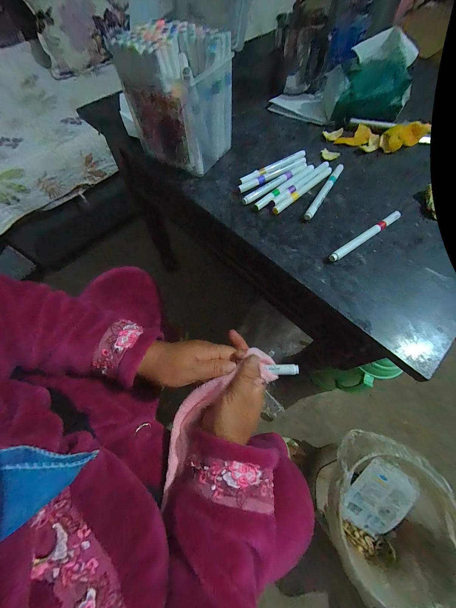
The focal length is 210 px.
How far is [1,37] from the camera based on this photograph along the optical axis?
90.8 cm

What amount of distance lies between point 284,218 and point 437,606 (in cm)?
74.9

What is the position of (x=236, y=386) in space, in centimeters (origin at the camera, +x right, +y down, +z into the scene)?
(1.0, 9.8, 25.2)

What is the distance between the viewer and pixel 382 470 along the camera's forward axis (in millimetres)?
503

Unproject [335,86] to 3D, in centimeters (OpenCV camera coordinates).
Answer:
(20.0, -40.5, 40.0)

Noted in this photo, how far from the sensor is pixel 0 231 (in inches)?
27.14

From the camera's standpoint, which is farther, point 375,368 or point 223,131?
point 375,368

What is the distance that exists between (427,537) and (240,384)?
0.686 metres

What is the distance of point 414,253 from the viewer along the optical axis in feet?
0.986

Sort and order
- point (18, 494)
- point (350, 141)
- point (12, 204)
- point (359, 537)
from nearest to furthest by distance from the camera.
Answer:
point (18, 494) < point (350, 141) < point (359, 537) < point (12, 204)

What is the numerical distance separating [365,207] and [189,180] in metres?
0.289

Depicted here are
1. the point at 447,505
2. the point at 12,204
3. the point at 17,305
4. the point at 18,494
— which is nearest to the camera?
the point at 18,494

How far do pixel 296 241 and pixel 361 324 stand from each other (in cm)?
14.0

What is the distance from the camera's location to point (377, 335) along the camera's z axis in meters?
0.248

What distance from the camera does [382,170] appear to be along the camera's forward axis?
1.226 ft

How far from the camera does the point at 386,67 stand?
371 millimetres

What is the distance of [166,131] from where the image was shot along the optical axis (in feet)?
1.090

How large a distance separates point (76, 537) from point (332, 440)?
0.746m

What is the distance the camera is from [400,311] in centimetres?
26.1

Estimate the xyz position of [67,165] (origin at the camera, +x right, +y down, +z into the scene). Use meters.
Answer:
(-0.558, -0.480, 0.744)

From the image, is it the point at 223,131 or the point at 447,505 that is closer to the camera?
the point at 223,131

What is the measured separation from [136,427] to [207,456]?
0.099 metres

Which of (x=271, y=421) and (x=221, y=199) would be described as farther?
(x=271, y=421)
